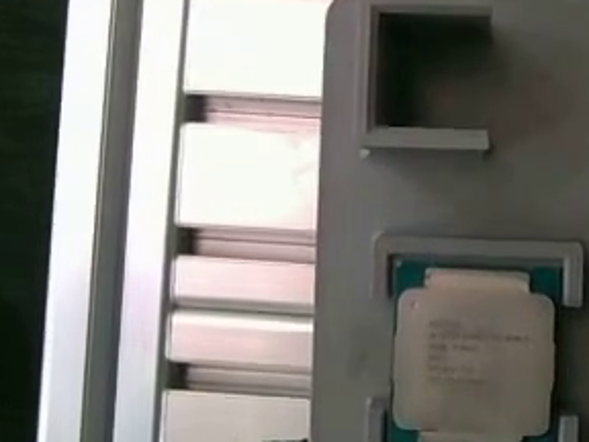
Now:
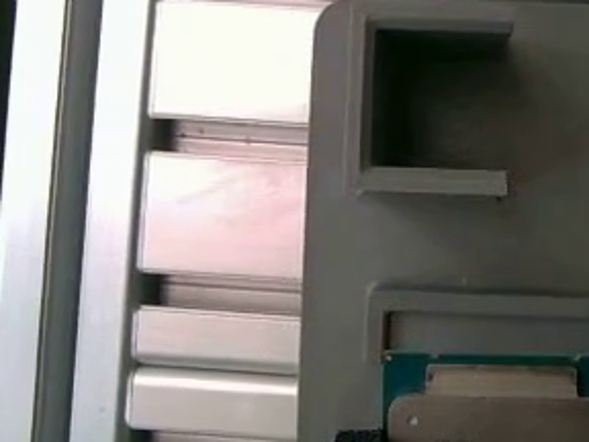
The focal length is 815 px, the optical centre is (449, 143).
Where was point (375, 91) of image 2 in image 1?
[380, 64]
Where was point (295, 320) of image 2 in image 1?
[310, 267]
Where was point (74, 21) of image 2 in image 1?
[120, 11]
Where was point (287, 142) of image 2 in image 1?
[303, 115]
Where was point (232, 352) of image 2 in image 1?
[257, 295]
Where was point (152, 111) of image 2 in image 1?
[187, 88]
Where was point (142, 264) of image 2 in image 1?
[179, 220]
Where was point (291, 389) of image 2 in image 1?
[308, 327]
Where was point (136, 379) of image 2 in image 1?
[174, 319]
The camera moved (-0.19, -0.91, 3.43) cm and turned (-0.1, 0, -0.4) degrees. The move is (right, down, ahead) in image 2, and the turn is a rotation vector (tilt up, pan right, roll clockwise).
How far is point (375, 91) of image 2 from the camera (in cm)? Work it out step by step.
In image 1: (380, 64)
Lens distortion: small
With the camera's turn undone = (380, 64) rotated by (0.1, 0, 0.4) degrees = (381, 62)
Disparity in y = 62 - 91 = -29 px
Pixels from centre = 62 - 143 = -81 px
Depth = (focal length * move down - pixels from centre * move ahead) / disparity = (815 * (-0.91) - (-81) * 3.43) / (-29) = (-741.65 - (-277.83)) / (-29) = -463.82 / (-29) = 16.0 cm
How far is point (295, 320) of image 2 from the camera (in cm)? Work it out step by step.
In image 1: (310, 267)
Lens distortion: small
With the camera's turn undone = (310, 267) rotated by (0.1, 0, 0.4) degrees = (309, 265)
Disparity in y = 265 - 320 = -55 px
Pixels from centre = 265 - 143 = 122 px
Depth = (focal length * move down - pixels from centre * move ahead) / disparity = (815 * (-0.91) - 122 * 3.43) / (-55) = (-741.65 - 418.46) / (-55) = -1160.11 / (-55) = 21.1 cm
